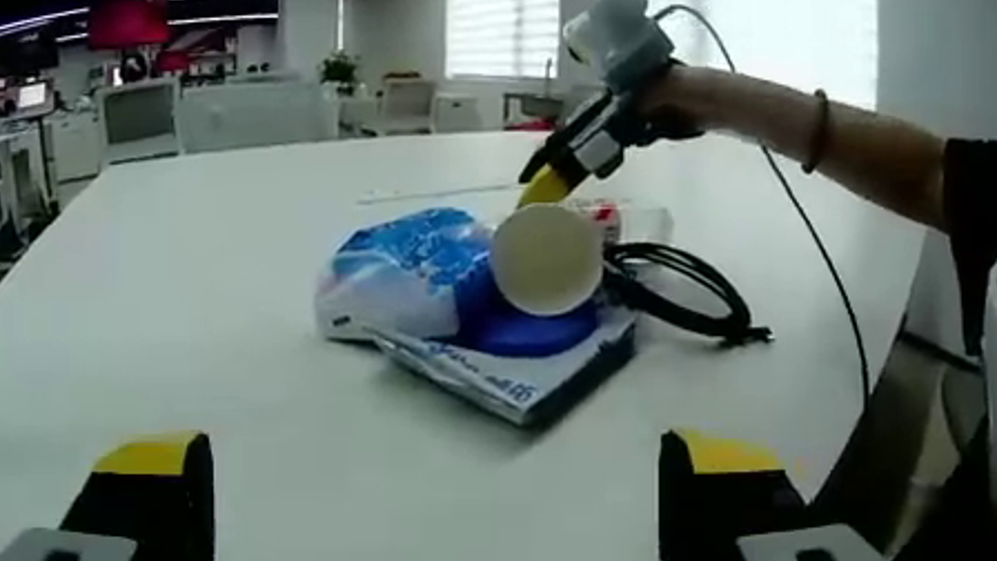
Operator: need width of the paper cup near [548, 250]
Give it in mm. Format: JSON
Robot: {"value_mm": 72}
